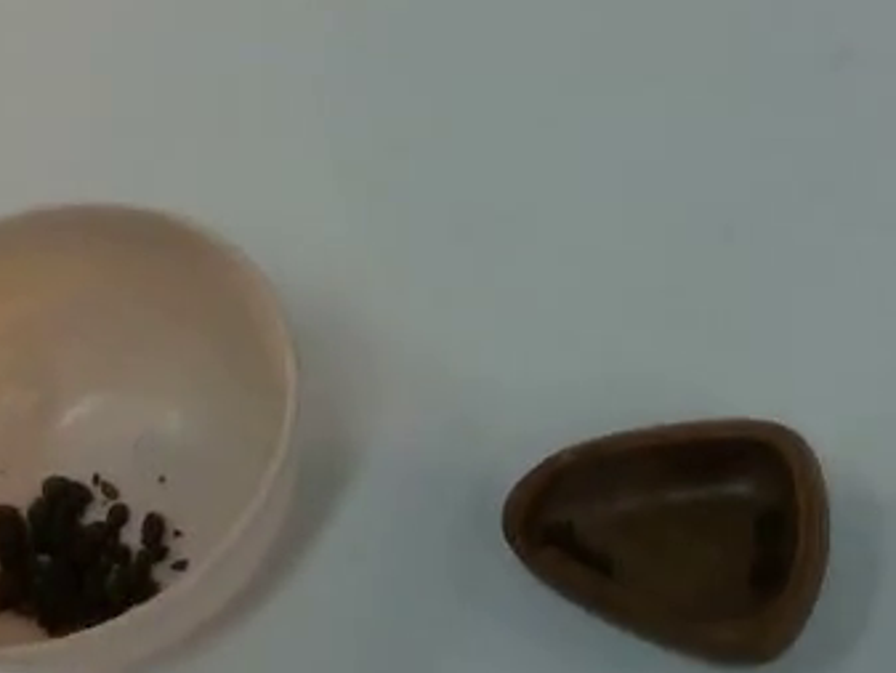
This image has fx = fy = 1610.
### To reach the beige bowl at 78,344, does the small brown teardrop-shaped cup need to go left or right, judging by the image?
left

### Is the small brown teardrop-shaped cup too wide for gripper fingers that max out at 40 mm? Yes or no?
yes

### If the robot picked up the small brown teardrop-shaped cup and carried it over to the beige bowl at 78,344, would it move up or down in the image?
up

